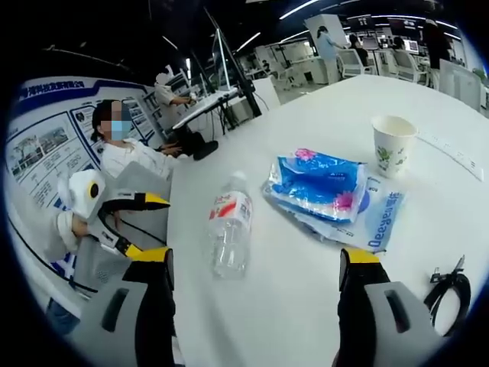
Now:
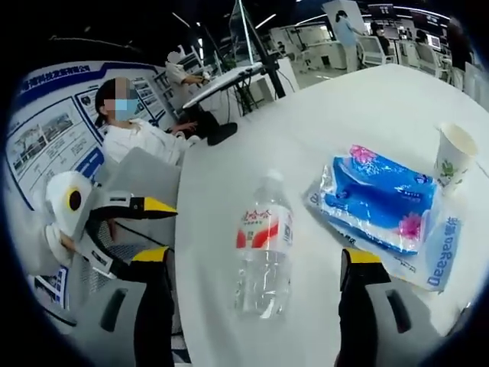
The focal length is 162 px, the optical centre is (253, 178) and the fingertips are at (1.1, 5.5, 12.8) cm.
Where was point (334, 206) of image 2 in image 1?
[281, 192]
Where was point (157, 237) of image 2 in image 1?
[152, 231]
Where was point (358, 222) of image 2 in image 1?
[298, 201]
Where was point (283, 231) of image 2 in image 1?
[239, 206]
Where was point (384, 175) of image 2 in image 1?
[322, 166]
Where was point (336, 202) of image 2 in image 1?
[282, 189]
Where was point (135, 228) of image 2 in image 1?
[135, 223]
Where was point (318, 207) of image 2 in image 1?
[270, 195]
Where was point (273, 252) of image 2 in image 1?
[232, 219]
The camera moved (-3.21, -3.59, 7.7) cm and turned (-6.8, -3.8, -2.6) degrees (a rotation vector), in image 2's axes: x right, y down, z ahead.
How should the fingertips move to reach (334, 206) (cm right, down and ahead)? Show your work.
Match in image 1: (281, 192)
Lens distortion: too large to triangulate
Depth by eye ≈ 15.9 cm
Right of the camera ≈ 8.8 cm
Down from the camera ≈ 3.1 cm
Offset = (right, down, depth) - fingertips = (8.8, 3.1, 15.9) - (1.1, 5.5, 12.8) = (7.7, -2.4, 3.1) cm
If I closed now, would that point be between the fingertips? no
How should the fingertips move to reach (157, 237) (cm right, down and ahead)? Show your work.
Match in image 1: (152, 231)
Lens distortion: significant, but it mostly cancels in the depth
Without the rotation = (152, 231) rotated by (6.8, 3.8, 2.6) degrees = (167, 205)
Disparity in y = 205 - 237 = -32 px
Pixels from centre = 205 - 178 = 27 px
Depth = (focal length · move down - pixels from centre · move ahead) / disparity = (162 · (-3.59) - 27 · 7.7) / (-32) = (-581.58 - 207.9) / (-32) = -789.48 / (-32) = 24.7 cm
Right of the camera ≈ -17.8 cm
Down from the camera ≈ 11.0 cm
Offset = (right, down, depth) - fingertips = (-17.8, 11.0, 24.7) - (1.1, 5.5, 12.8) = (-18.9, 5.5, 11.9) cm
If I closed now, would that point be between the fingertips? no
